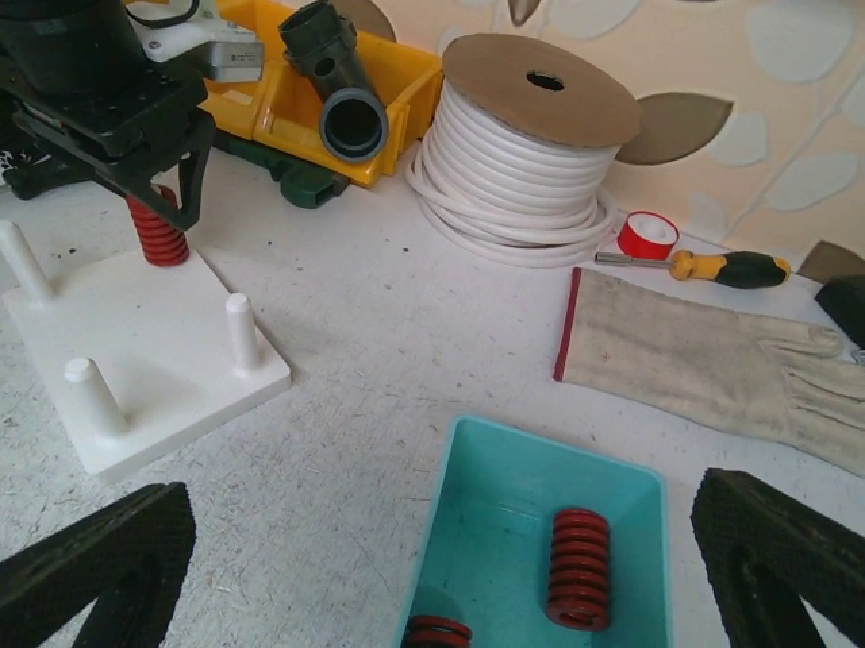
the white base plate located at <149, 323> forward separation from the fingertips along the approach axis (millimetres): 226
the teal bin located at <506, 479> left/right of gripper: right
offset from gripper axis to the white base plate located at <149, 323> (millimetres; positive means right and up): -186, -80
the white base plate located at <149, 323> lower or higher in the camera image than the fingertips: higher
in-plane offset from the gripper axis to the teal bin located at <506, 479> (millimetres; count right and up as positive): 39, -133
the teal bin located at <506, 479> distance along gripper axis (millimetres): 146
